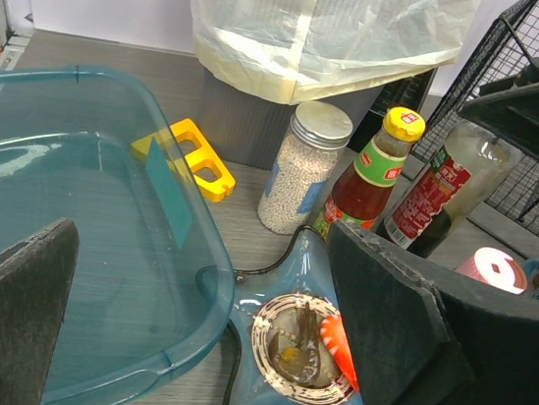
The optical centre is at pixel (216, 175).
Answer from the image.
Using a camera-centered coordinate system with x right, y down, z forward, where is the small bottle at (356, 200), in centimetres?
(13.3, 2.3, 40.4)
